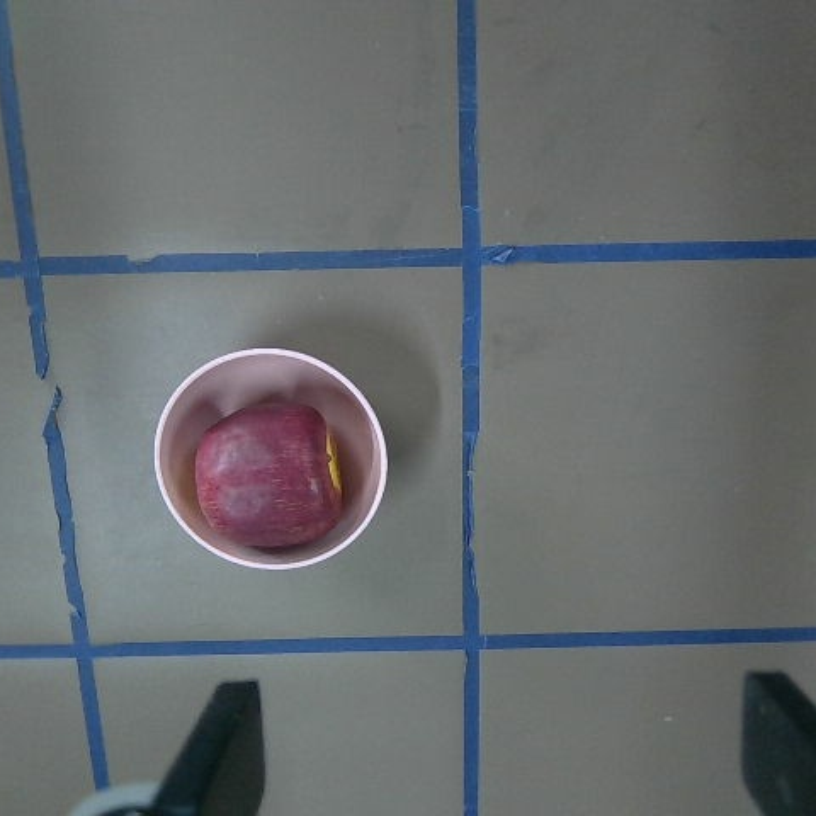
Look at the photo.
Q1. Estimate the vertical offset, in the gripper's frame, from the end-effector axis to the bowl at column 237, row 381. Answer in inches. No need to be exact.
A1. Shift 2 inches up.

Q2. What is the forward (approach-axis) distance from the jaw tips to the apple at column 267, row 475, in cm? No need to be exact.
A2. 23 centimeters ahead.

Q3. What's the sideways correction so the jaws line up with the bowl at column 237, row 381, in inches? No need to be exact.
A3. Close to 5 inches to the left.

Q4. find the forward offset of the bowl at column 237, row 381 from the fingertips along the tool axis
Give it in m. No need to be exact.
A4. Roughly 0.28 meters.

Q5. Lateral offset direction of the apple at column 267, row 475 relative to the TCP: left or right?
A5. Hmm, left.

